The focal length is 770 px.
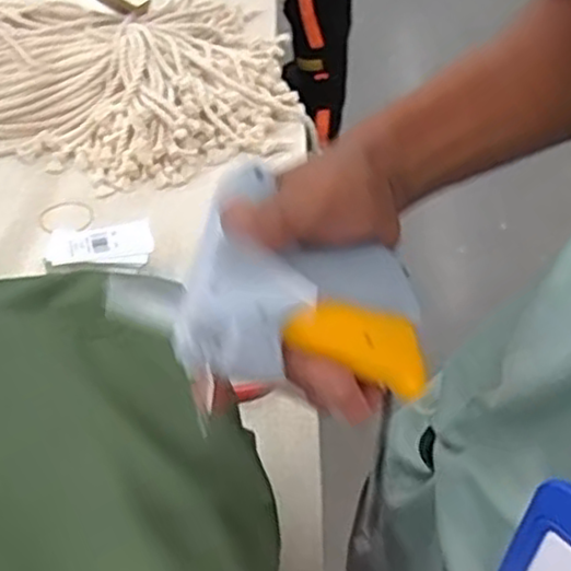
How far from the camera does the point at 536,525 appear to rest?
0.267m

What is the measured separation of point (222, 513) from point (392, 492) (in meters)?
0.141

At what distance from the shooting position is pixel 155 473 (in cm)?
34.9

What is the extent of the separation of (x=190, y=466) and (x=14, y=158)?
1.604ft

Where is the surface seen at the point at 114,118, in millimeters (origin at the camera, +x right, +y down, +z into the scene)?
(-173, -168, 749)

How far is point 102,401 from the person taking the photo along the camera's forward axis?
382 mm

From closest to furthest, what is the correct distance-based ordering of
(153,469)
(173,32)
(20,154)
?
1. (153,469)
2. (20,154)
3. (173,32)

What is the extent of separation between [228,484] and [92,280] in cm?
16.7

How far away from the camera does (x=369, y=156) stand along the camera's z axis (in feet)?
1.183

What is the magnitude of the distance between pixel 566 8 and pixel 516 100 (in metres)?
0.053

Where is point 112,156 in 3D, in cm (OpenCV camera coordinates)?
(-16.8, -12.5, 72.2)

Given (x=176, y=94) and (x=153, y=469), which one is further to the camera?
(x=176, y=94)

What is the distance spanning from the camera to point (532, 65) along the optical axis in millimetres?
393

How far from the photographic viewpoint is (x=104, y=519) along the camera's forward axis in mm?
327

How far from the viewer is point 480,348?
400 mm

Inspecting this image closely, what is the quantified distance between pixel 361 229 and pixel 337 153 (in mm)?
39

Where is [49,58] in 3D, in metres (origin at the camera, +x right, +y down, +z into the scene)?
(-0.253, -0.244, 0.784)

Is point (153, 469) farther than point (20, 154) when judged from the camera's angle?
No

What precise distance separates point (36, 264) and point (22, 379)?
28.0 cm

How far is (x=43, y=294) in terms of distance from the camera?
1.443ft

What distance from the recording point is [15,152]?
73.8 centimetres

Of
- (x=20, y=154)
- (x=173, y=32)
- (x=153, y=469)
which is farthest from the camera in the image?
(x=173, y=32)
